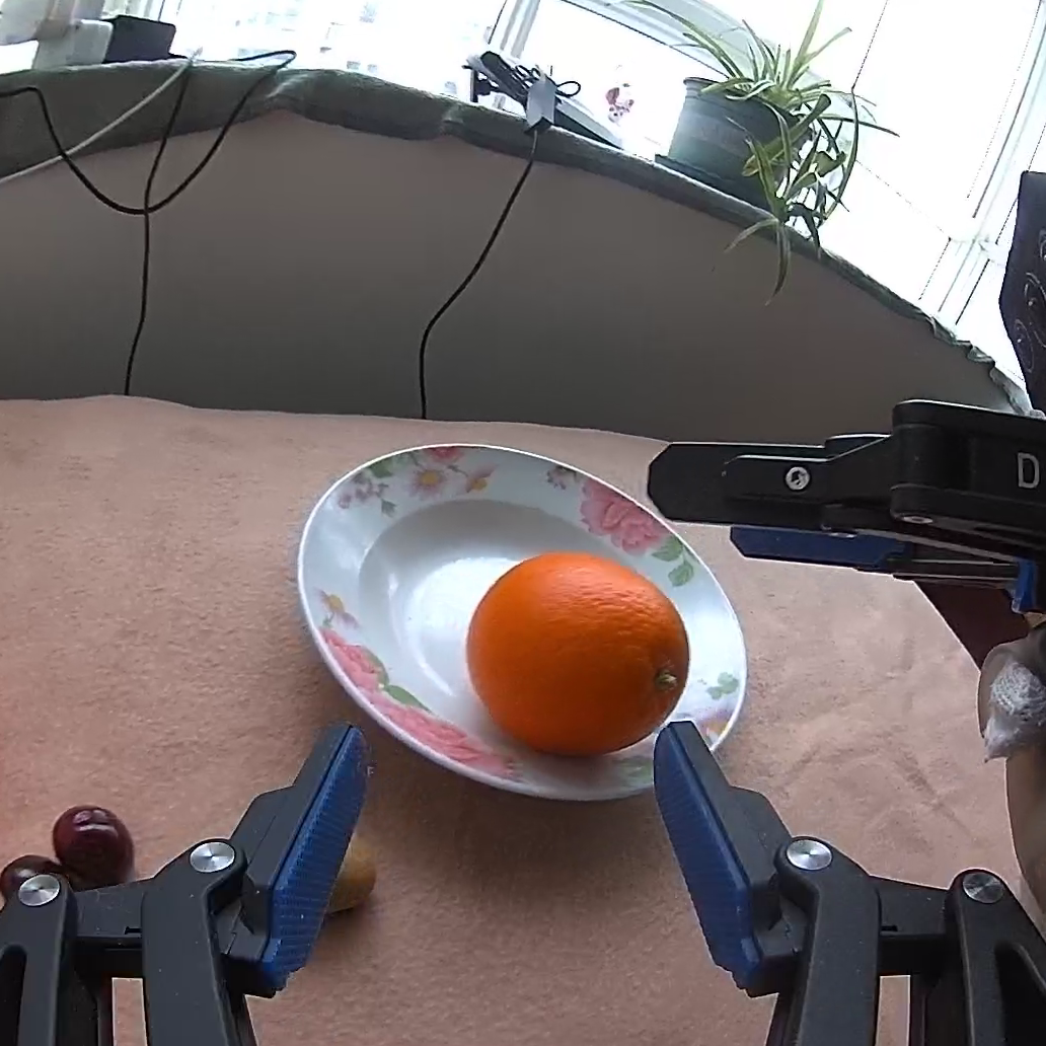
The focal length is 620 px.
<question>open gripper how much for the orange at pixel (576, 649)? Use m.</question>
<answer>0.066 m</answer>
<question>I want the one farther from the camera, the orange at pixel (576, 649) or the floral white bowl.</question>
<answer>The floral white bowl</answer>
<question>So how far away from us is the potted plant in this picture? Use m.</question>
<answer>0.412 m</answer>
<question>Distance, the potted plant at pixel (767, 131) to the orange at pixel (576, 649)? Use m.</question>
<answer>0.522 m</answer>
